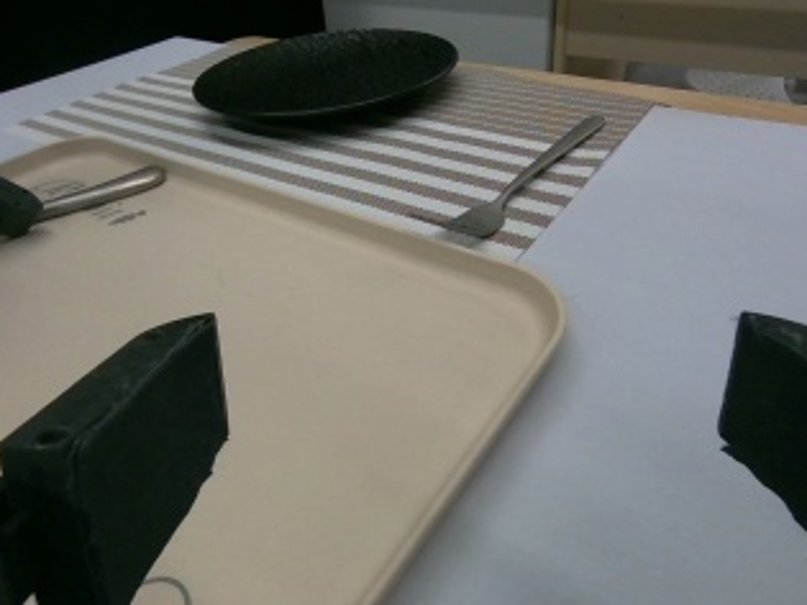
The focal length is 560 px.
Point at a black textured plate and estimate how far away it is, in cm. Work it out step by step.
Position in the image: (324, 73)
Opposite edges: (193, 93), (457, 55)
Size in pixels = sqrt((457 - 193)**2 + (93 - 55)**2) = 267 px
Actual size ~ 20.2 cm
Distance = focal length * actual size / size in pixels = 560 * 20.2 / 267 = 42.4 cm
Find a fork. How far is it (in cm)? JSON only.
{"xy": [480, 221], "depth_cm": 28.0}
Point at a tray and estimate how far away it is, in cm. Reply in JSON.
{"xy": [390, 329], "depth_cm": 22.3}
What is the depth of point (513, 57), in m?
1.460
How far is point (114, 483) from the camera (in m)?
0.063
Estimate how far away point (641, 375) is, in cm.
19.7
